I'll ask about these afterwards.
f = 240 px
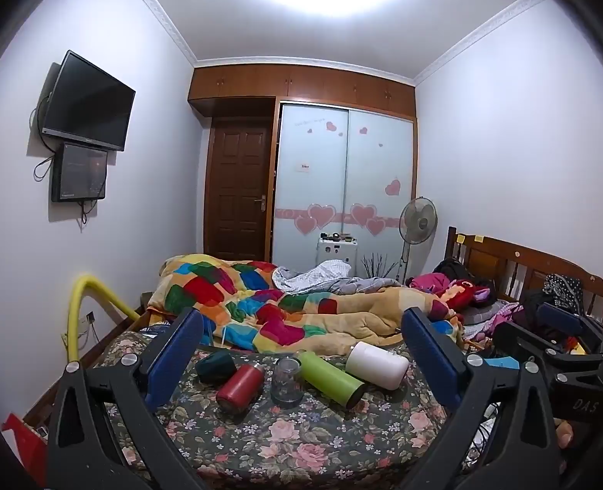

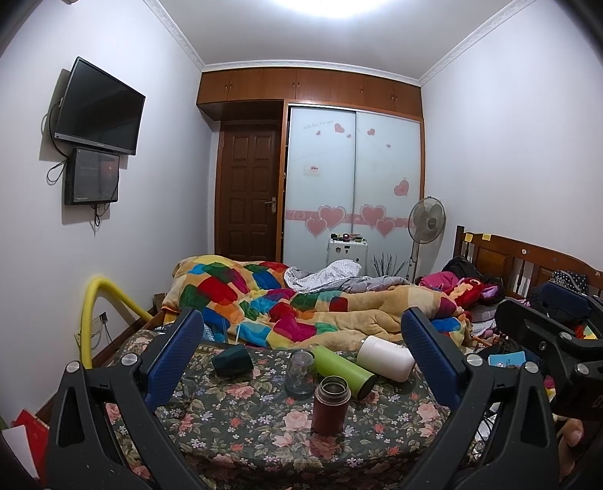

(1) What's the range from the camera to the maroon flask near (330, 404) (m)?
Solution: Depth: 0.31 m.
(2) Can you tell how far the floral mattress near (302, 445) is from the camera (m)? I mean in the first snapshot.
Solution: 0.31 m.
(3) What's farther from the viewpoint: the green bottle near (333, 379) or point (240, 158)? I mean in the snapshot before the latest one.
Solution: It would be point (240, 158).
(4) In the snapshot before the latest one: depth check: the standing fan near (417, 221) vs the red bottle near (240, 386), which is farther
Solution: Looks like the standing fan.
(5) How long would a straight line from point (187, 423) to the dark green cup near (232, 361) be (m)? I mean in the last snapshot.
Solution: Just about 0.19 m.
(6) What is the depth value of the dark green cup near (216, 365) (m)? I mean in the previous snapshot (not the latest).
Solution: It's about 0.44 m away.
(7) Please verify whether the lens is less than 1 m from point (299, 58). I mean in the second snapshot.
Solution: No.
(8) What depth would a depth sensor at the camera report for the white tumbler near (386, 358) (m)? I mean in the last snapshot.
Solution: I'd say 0.47 m.
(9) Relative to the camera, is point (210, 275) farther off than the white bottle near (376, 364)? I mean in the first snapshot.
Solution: Yes.
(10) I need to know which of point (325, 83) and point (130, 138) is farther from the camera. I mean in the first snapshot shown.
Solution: Point (325, 83) is deeper.
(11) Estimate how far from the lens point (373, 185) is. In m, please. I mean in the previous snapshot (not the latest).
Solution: I'd say 2.38 m.
